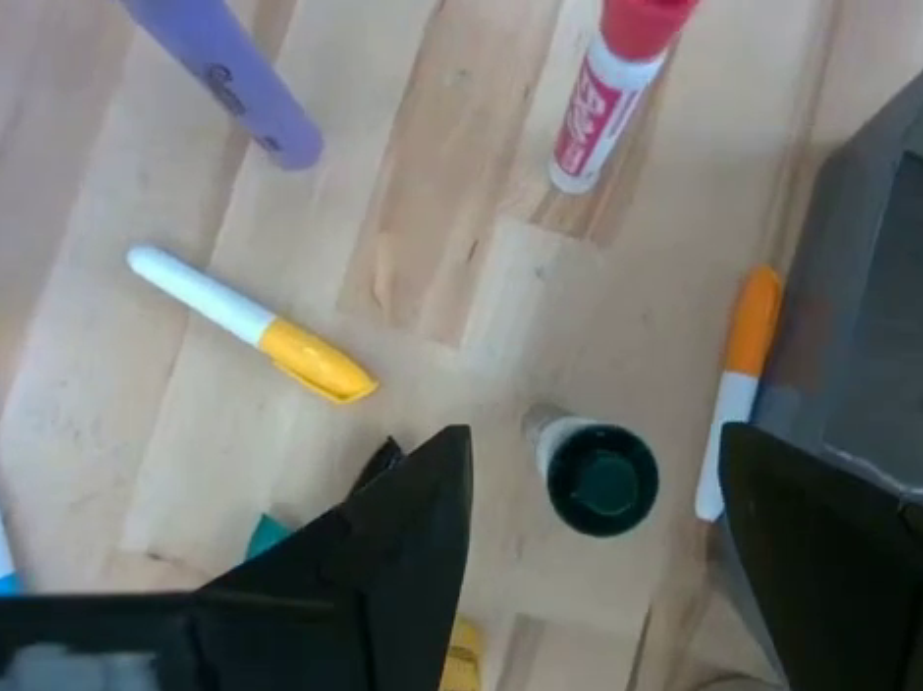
<question>Robot, is the orange-capped marker located at x=741, y=383 under 5 cm from your finger tips? Return JSON.</question>
<answer>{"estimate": false}</answer>
<question>Tell me the sideways offset of the green-capped marker located at x=605, y=481 relative to the end effector. I need it in centimeters. Return JSON. Positive means left.</question>
<answer>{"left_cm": 0.2}</answer>
